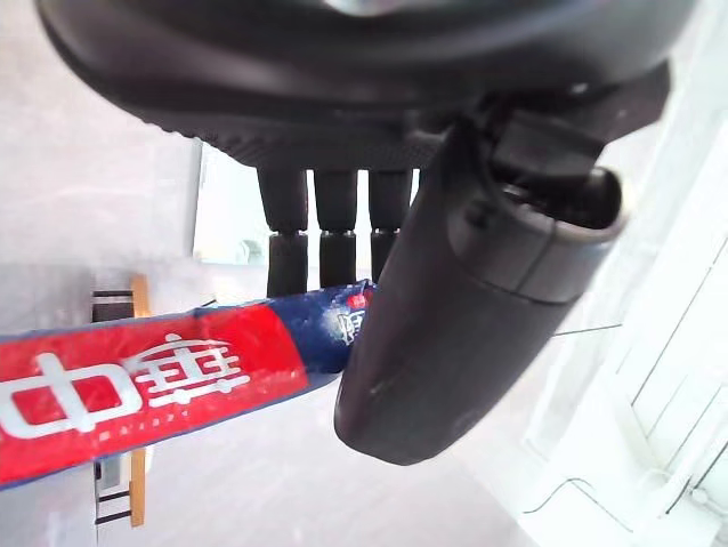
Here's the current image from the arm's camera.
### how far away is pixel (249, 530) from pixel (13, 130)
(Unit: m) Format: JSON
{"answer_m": 0.682}

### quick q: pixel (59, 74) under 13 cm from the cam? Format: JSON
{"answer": false}

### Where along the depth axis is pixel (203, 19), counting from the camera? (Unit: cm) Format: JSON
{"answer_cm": 4.5}

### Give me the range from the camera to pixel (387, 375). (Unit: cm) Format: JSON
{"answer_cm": 7.3}

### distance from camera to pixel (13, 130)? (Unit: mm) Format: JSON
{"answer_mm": 304}

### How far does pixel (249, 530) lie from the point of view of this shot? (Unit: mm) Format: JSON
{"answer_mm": 605}

